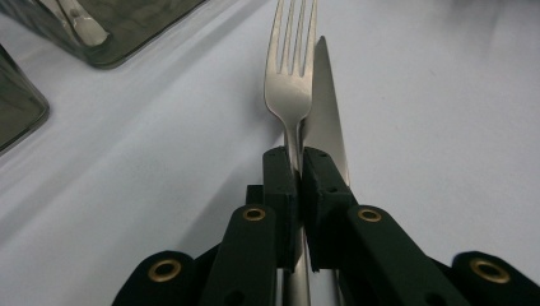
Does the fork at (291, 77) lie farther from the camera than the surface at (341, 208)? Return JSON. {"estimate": true}
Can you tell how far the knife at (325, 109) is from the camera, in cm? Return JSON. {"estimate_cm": 14.1}
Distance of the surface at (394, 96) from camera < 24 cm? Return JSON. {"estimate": true}
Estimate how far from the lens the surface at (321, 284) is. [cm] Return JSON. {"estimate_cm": 9.1}
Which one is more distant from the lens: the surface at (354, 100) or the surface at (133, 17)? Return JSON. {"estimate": "surface at (354, 100)"}
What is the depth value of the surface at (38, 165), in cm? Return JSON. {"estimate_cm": 11.5}
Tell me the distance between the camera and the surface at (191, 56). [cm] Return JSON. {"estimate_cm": 15.8}
